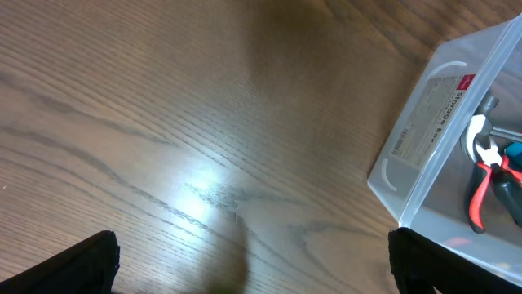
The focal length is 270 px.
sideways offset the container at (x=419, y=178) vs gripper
right by 4.5 in

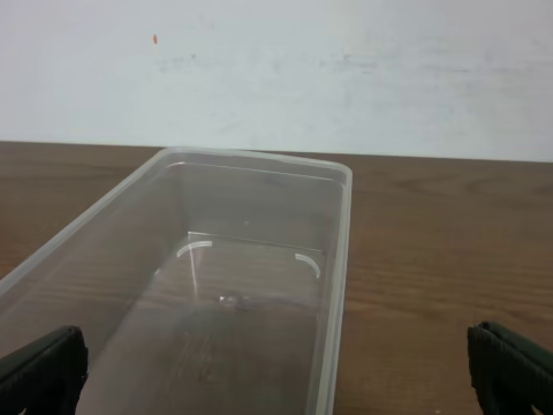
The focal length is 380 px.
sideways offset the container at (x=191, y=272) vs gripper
left by 3.8 in

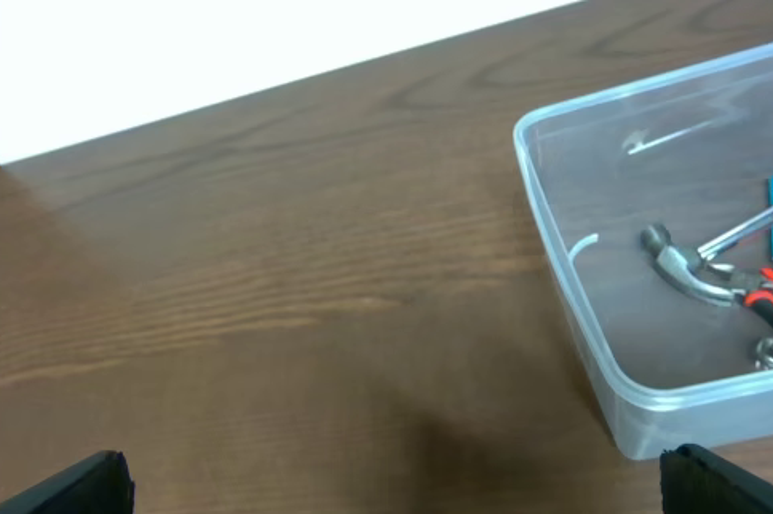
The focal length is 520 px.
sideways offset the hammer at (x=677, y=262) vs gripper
right by 6.2 in

